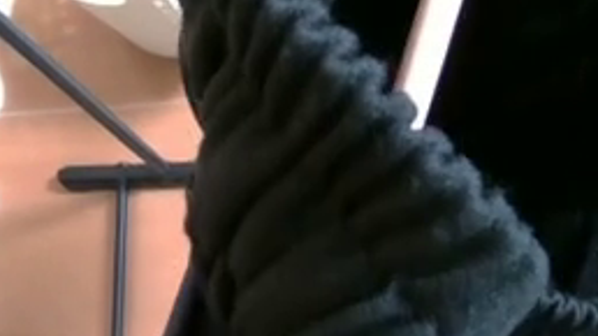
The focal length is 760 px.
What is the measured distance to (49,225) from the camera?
1272 mm

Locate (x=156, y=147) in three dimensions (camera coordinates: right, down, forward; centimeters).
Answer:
(-24.3, -3.4, 127.4)

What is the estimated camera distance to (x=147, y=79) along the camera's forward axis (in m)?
1.321

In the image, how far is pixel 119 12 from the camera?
3.831 feet

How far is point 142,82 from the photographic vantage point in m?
1.321

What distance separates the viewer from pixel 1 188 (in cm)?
130.0

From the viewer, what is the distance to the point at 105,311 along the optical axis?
1.222 metres

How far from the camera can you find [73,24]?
1.365 m

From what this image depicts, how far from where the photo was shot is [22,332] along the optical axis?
122.8 centimetres

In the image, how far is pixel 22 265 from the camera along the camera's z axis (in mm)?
1259

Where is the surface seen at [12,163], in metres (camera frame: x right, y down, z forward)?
(-0.509, -0.009, 1.309)
